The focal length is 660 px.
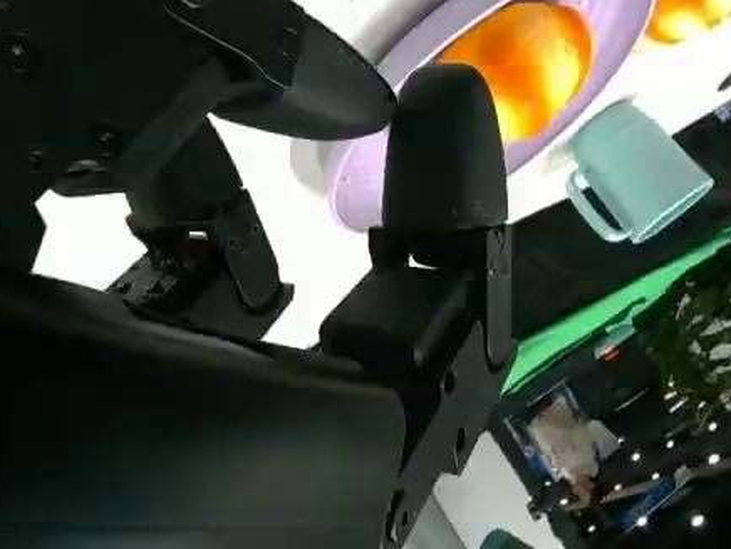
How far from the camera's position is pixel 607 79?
1.214 feet

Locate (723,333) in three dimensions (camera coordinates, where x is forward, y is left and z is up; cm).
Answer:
(398.5, -225.2, -37.3)

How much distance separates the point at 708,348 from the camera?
13.161 feet

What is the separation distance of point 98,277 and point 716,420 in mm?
4824

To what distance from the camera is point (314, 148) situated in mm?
303

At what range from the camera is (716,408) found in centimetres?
419.6

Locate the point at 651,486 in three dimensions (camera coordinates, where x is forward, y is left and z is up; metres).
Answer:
(4.619, -2.041, -1.511)

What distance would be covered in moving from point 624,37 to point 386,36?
159 mm

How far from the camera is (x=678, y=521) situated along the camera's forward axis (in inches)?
179.34

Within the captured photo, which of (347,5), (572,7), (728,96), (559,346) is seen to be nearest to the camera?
(347,5)

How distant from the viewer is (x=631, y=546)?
4.661m

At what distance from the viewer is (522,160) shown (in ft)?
1.341

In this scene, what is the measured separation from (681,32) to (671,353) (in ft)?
13.606

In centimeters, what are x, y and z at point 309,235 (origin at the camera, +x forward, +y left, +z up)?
(38.7, 3.2, 2.3)

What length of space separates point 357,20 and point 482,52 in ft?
0.189

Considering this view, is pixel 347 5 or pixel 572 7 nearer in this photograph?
pixel 347 5

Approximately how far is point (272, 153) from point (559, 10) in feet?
0.465

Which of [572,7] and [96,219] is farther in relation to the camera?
[572,7]

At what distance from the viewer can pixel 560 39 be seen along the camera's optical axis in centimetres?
27.3

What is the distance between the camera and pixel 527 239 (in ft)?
3.172

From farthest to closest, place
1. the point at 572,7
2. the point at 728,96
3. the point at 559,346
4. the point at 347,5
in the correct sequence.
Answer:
the point at 559,346
the point at 728,96
the point at 572,7
the point at 347,5

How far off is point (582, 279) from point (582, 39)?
733 millimetres
